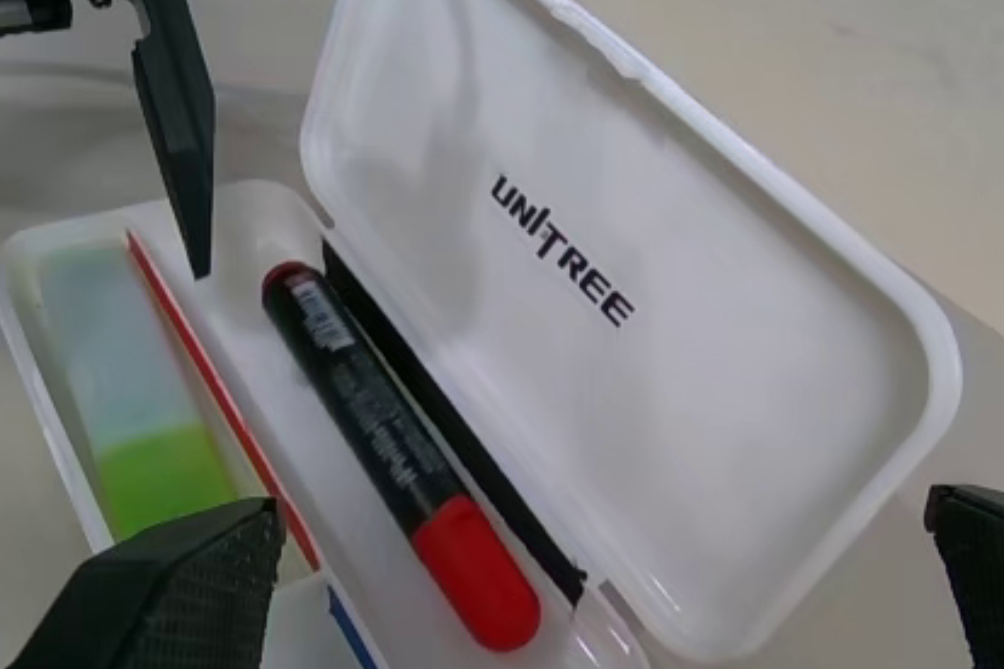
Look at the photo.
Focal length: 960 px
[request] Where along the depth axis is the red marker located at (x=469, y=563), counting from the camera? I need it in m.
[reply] 0.203
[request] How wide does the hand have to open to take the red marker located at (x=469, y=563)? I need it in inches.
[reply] 0.7
